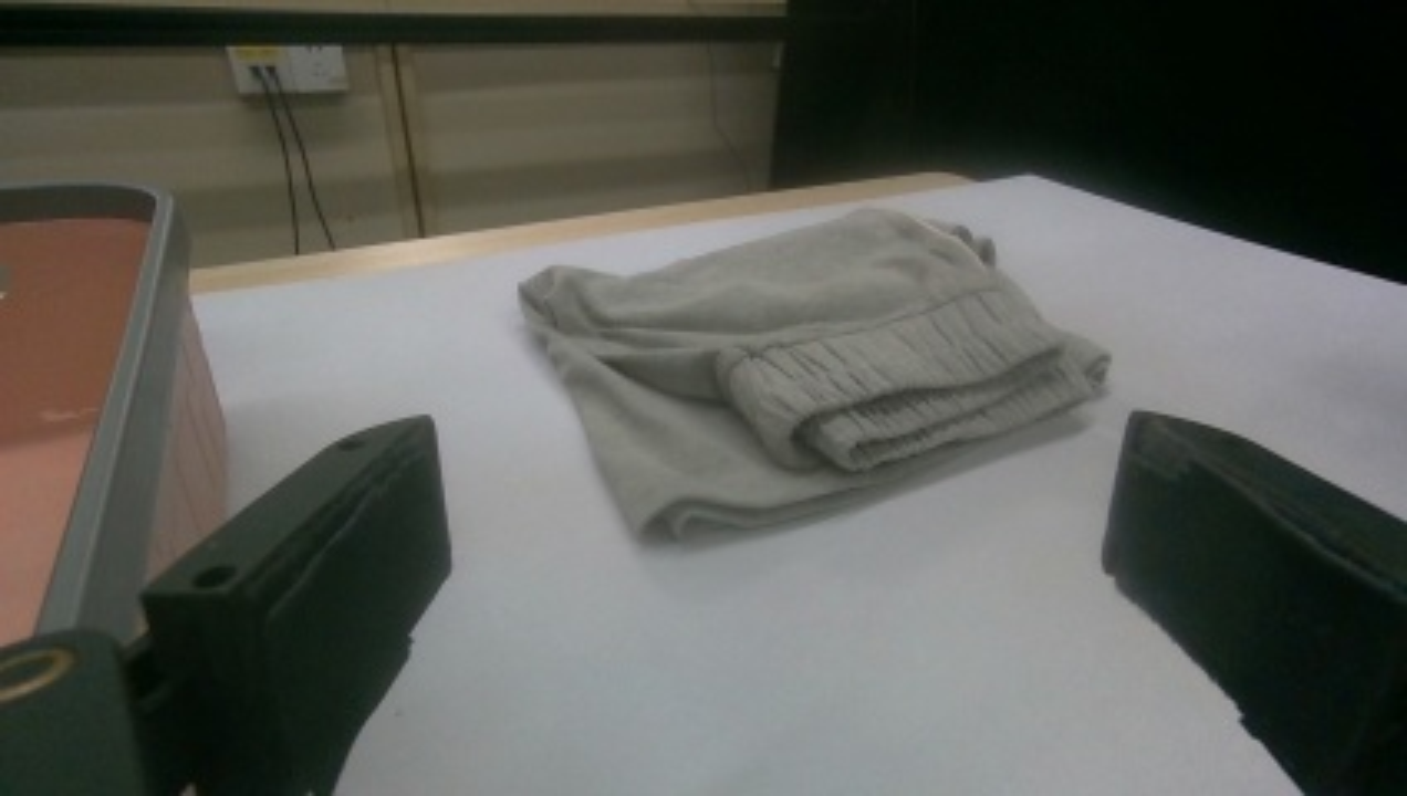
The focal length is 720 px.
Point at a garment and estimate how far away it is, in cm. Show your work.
Location: (798, 353)
Endpoints: (576, 411), (1049, 323)
Apparent size = √((1049 - 576)² + (411 - 323)²) = 481 px
True size ≈ 20.0 cm
Depth = focal length · true size / apparent size = 720 · 20.0 / 481 = 29.9 cm
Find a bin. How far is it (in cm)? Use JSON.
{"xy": [144, 369], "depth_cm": 14.4}
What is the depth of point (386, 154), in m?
1.375
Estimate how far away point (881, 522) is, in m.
0.250
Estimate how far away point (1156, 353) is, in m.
0.373
